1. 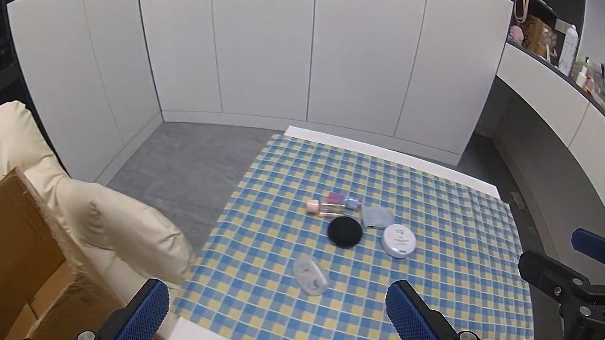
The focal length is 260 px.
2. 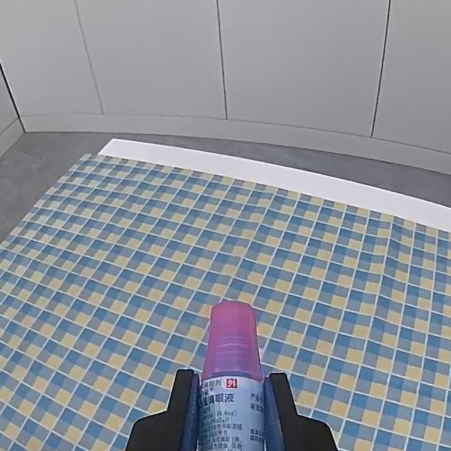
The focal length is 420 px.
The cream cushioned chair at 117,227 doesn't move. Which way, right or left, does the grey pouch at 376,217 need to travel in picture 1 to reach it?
Left

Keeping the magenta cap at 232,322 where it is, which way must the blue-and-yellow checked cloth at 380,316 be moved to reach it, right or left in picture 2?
Left

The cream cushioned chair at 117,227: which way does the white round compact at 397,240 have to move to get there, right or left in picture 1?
Left

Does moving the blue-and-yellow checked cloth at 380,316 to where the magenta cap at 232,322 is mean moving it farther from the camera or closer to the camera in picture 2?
Closer

